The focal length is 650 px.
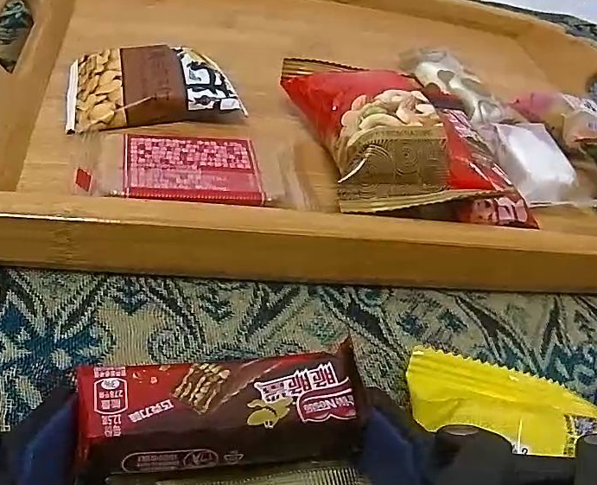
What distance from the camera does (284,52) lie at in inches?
12.65

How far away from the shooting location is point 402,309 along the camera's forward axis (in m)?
0.213

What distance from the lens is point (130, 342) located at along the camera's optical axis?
18.0 centimetres

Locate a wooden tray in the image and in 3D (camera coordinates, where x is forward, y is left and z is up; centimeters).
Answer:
(310, 253), at (19.8, -0.4, -0.3)

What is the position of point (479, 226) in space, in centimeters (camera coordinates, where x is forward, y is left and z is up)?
(21.4, -6.2, 0.6)

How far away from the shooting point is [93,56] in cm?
26.0

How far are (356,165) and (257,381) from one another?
0.317ft

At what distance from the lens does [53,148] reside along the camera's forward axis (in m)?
0.223

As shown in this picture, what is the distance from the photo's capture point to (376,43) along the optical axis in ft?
1.171

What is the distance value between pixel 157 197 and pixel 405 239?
0.080 metres

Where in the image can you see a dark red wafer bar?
(217, 405)

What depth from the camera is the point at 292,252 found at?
196 millimetres

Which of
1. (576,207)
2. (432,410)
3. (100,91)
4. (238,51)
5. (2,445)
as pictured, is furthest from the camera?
(238,51)

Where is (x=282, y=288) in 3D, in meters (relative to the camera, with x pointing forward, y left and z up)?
(0.208, 0.005, -0.015)

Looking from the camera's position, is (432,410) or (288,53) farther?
(288,53)

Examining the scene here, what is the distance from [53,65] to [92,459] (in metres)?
0.201

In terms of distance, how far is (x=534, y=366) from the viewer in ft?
0.691

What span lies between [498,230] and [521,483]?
0.440 feet

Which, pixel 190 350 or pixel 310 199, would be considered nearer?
pixel 190 350
